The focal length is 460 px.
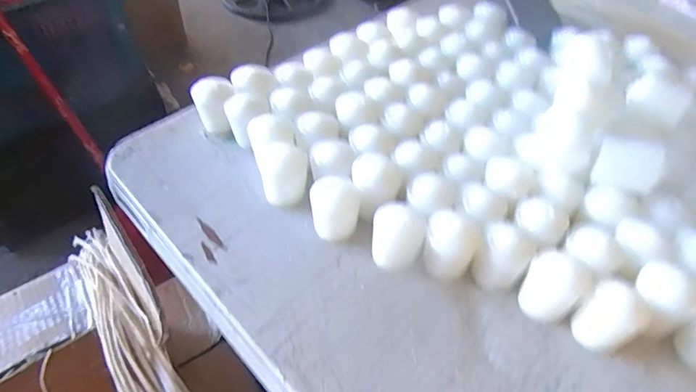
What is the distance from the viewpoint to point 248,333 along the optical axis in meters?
0.319

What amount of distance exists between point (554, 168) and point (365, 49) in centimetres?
21.9

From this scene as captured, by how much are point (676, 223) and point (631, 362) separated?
10.6 centimetres

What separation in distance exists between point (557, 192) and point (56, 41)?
98.2 centimetres

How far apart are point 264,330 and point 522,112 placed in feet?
0.956

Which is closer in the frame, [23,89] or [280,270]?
[280,270]

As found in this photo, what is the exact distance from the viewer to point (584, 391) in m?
0.297

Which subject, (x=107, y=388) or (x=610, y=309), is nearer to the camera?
(x=610, y=309)

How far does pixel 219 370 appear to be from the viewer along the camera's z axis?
73.4 cm

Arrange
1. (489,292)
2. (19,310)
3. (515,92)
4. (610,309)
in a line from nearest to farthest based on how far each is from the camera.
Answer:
(610,309)
(489,292)
(515,92)
(19,310)

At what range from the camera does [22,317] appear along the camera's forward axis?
1.746 feet

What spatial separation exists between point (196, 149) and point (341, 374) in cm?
24.5

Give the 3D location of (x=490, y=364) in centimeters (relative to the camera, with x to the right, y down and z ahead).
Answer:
(9.5, 11.3, 30.6)

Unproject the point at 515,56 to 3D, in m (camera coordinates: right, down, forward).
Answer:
(0.172, -0.143, 0.471)

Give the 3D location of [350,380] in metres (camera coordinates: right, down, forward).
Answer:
(0.002, 0.121, 0.300)

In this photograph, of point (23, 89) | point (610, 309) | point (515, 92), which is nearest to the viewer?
point (610, 309)

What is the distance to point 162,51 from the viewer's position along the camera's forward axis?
1721 mm

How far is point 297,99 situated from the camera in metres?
0.414

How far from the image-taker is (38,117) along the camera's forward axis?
3.577ft

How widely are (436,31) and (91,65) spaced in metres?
0.857

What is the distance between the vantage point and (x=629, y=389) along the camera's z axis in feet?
0.980

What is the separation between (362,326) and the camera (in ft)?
1.052
